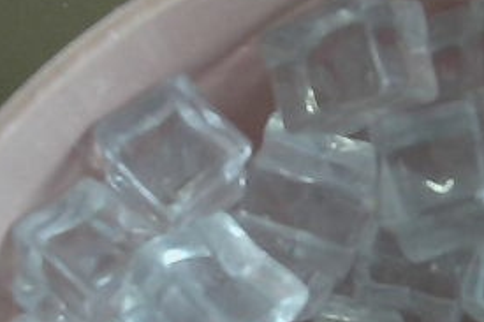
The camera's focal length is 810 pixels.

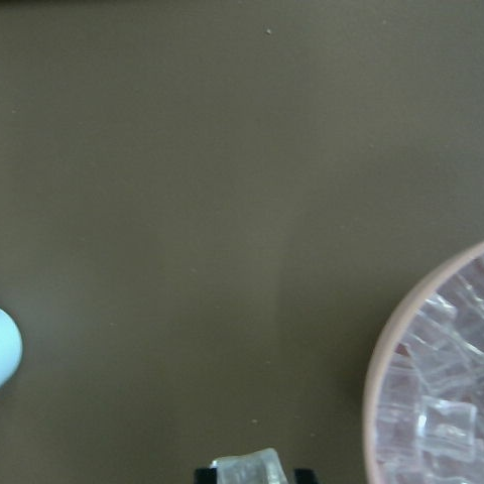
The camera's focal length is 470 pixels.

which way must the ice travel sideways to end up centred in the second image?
left
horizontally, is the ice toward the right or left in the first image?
right
